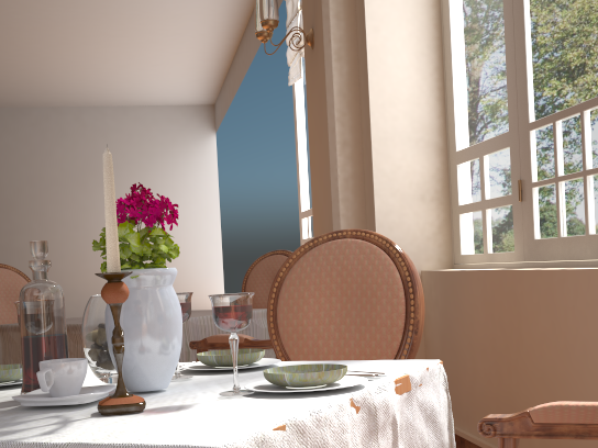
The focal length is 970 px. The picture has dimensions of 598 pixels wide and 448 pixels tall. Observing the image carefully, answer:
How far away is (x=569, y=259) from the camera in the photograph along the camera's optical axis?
313 centimetres

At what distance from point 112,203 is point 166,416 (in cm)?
26

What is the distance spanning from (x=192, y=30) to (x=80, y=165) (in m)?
6.20

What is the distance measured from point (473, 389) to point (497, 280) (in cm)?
53

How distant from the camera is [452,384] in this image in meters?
3.94

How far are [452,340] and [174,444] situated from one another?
3.05 meters

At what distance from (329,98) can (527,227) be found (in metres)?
1.37

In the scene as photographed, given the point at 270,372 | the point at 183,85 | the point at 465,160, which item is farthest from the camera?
the point at 183,85

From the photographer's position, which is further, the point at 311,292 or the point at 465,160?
the point at 465,160

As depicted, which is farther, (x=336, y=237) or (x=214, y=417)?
(x=336, y=237)

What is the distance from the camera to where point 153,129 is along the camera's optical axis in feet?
61.4

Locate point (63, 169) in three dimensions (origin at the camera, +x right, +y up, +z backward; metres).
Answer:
(-4.33, 0.99, -18.42)

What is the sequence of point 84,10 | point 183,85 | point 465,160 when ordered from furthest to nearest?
1. point 183,85
2. point 84,10
3. point 465,160

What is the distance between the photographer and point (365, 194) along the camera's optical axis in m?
4.48

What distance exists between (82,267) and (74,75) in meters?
4.17

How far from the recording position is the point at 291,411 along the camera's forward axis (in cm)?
114

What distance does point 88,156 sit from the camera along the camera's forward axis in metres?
18.5

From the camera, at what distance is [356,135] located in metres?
4.51

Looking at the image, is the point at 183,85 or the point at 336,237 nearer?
the point at 336,237

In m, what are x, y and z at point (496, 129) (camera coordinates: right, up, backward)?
(0.77, 0.37, -3.79)

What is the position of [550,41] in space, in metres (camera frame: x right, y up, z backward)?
(0.84, 0.61, -3.26)

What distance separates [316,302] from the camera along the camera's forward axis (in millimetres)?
2279

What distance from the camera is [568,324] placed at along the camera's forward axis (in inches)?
110
